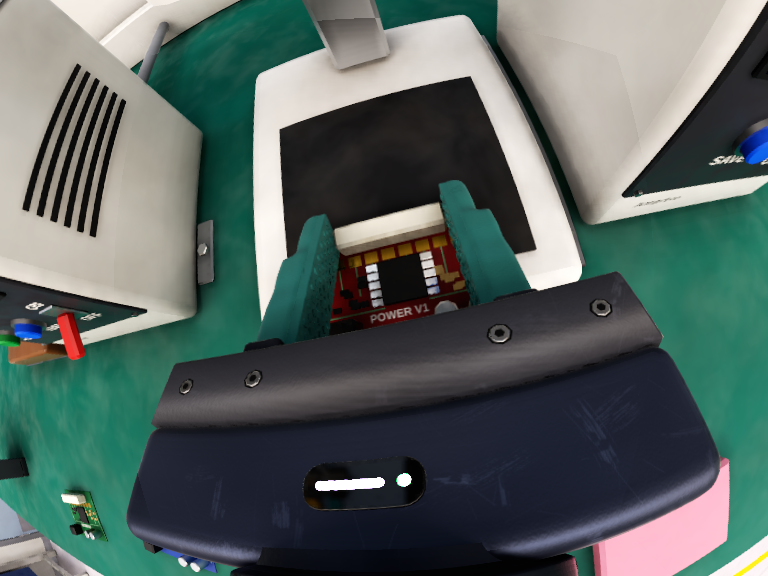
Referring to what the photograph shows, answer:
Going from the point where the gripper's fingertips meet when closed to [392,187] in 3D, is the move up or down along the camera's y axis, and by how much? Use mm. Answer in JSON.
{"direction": "up", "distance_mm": 23}

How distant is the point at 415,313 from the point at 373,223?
0.141 feet

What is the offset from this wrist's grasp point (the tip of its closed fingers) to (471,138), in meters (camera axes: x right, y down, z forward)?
(0.048, -0.053, 0.027)

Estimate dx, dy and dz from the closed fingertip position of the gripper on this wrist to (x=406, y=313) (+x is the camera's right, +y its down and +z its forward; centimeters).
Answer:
(0.9, 4.3, 0.0)

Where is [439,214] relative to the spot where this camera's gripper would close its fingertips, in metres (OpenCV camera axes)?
(0.022, 0.001, -0.009)

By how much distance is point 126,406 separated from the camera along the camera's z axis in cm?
22.8

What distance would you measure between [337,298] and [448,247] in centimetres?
5.5

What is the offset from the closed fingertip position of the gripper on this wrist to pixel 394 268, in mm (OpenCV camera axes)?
(3, 23, 2)

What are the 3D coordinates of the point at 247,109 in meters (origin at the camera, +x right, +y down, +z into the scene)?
(-0.118, -0.155, 0.255)

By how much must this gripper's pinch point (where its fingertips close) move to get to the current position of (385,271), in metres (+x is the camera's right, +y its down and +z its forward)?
(-0.001, 0.024, 0.003)

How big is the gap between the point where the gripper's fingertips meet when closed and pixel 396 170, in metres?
0.05

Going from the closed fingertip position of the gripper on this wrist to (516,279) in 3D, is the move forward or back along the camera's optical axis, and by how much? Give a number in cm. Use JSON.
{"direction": "back", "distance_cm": 6.4}

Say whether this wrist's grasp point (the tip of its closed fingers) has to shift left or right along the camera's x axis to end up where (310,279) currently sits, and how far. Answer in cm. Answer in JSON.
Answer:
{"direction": "left", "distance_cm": 2.6}

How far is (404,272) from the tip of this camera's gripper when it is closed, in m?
0.03

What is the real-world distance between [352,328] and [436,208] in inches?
2.41

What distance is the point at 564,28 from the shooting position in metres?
0.12

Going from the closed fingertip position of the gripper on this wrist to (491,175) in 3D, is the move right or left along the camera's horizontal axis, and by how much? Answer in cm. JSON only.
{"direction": "right", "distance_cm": 5.6}

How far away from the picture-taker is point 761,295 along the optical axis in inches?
5.48

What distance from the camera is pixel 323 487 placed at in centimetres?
4.5

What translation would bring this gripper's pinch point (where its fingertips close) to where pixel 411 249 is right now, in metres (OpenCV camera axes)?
(0.011, 0.014, 0.005)
